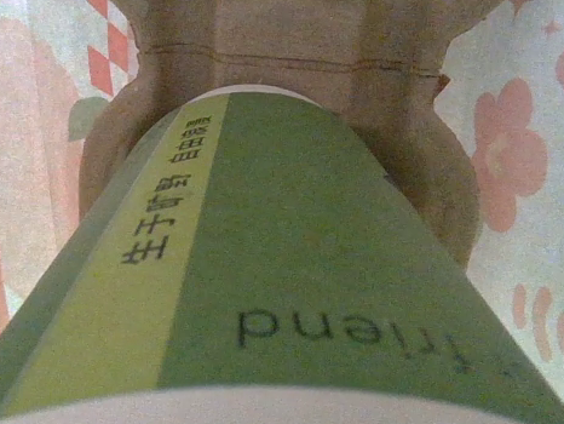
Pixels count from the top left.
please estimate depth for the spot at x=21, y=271 18.8 cm from the camera.
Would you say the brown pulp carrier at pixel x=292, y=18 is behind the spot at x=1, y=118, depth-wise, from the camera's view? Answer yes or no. No
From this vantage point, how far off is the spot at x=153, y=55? It's about 14.0 cm away.
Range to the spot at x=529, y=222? The camera is 19.0 cm from the spot at x=529, y=222.
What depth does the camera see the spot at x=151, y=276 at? 6.1 cm, roughly.
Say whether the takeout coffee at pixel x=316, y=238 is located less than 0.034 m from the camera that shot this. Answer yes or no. No
